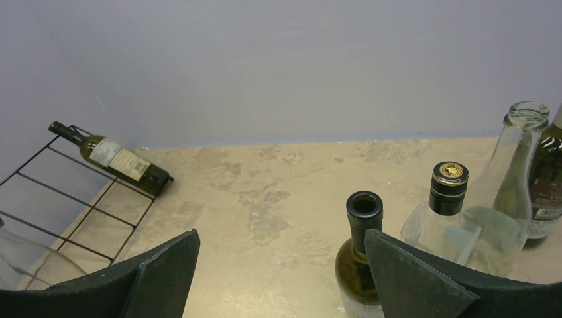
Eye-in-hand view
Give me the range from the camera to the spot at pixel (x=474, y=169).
Its depth is about 0.585 m.
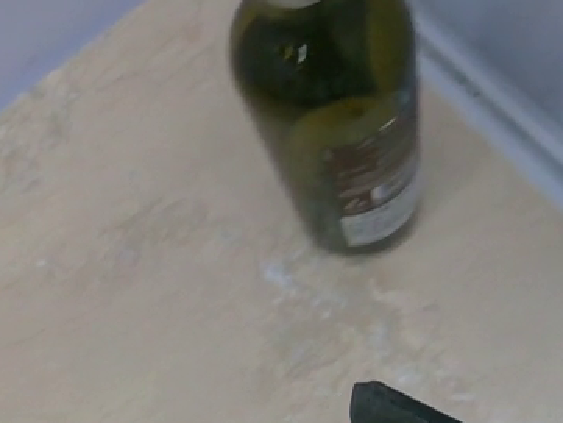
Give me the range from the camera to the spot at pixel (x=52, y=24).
Its depth is about 0.515 m.
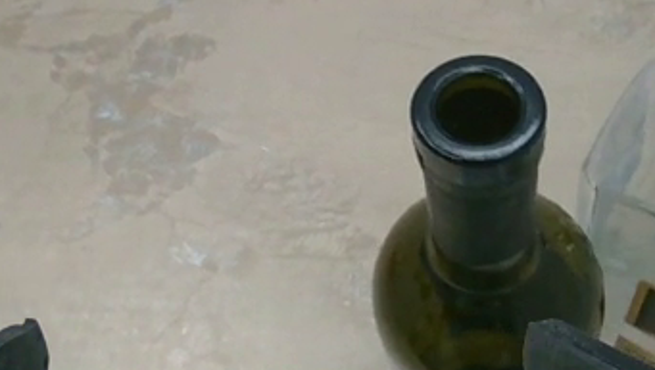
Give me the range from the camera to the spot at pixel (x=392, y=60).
Its depth is about 0.556 m.
